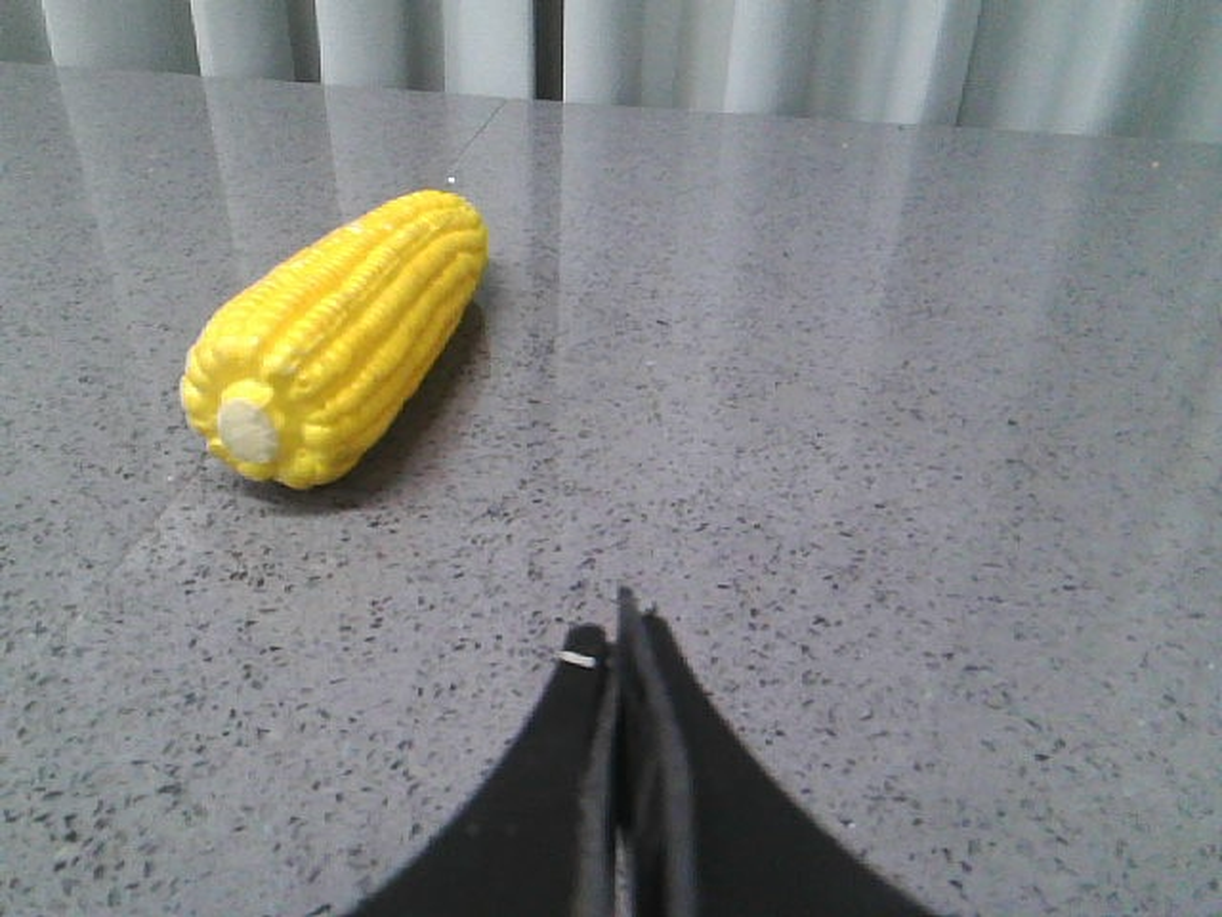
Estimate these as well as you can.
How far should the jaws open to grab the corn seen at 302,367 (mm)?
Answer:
50 millimeters
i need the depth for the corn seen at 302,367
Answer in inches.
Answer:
8.8 inches
